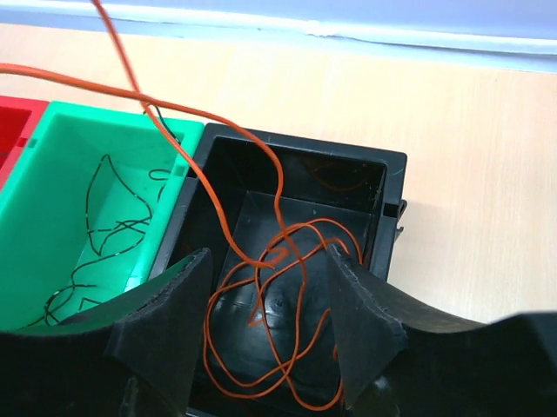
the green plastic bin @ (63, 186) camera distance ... 255 millimetres
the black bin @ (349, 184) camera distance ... 219 millimetres
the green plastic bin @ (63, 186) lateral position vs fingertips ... left: 157 millimetres
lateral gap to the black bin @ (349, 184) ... right: 50 millimetres
